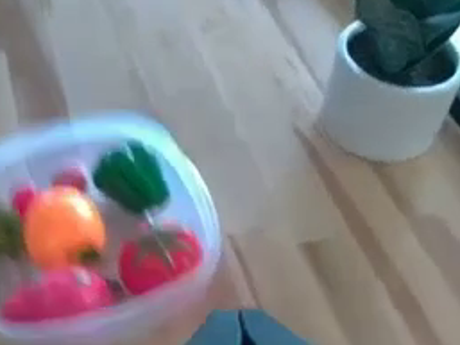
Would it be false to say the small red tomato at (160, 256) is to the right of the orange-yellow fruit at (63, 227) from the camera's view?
no

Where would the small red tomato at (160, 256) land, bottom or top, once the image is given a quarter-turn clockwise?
top

